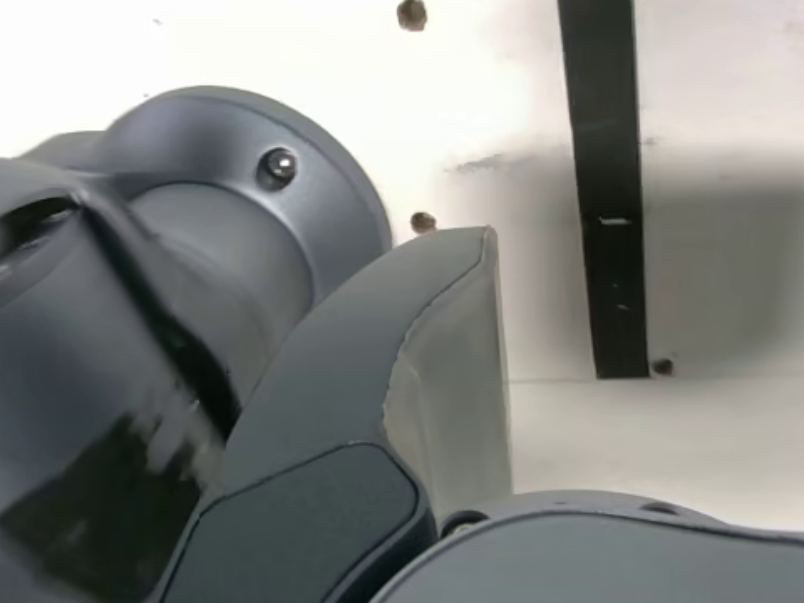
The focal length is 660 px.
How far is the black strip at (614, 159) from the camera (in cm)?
20.0
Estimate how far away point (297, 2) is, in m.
0.18
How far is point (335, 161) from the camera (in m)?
0.20
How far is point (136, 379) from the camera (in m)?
0.14
